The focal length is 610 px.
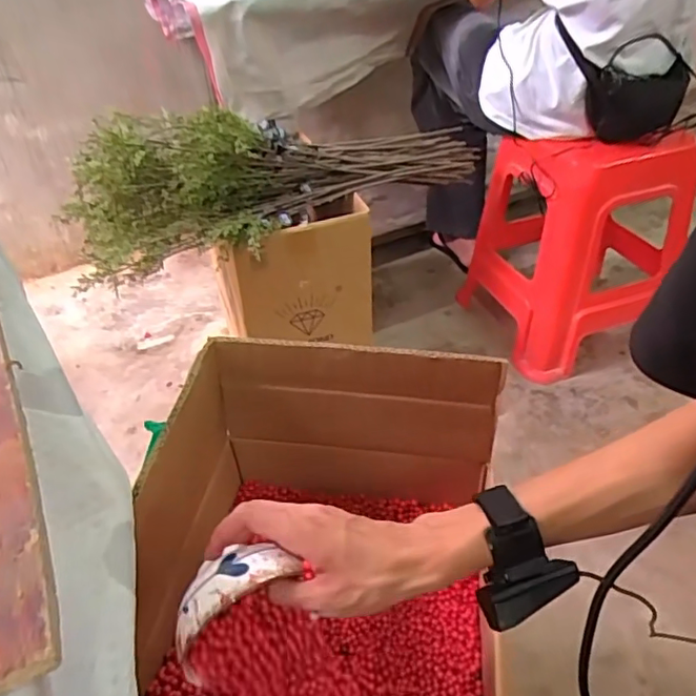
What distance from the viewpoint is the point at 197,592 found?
1.334 feet

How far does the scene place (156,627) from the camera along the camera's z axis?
0.578 metres

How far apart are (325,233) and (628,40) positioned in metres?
0.645

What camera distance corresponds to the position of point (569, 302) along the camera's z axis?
51.27 inches

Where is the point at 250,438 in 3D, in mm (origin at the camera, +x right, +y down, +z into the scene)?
(-116, 108, 731)

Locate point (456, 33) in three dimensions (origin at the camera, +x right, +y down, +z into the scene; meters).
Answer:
(0.245, -0.710, 1.383)

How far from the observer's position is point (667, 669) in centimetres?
89.5

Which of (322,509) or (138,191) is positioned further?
(138,191)

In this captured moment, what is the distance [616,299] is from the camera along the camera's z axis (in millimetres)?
1332

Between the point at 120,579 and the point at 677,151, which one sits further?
the point at 677,151

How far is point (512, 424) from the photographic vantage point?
1.269 metres

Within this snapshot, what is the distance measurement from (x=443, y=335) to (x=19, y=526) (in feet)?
4.366

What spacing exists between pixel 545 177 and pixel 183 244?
0.723 metres

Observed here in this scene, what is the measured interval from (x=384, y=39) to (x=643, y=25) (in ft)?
2.178

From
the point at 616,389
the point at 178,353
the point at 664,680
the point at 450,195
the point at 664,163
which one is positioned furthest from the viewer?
the point at 450,195

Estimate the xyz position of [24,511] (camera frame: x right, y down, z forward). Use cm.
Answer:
(-14.7, 7.5, 28.0)

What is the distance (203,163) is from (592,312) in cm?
86.3

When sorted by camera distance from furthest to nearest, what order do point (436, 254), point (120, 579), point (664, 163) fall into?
point (436, 254)
point (664, 163)
point (120, 579)

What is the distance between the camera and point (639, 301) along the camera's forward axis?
53.23 inches

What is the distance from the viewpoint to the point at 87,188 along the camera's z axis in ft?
3.215

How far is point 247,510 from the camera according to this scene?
43.1 centimetres

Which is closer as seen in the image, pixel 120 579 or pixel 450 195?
pixel 120 579

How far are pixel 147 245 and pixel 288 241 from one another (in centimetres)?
22.9
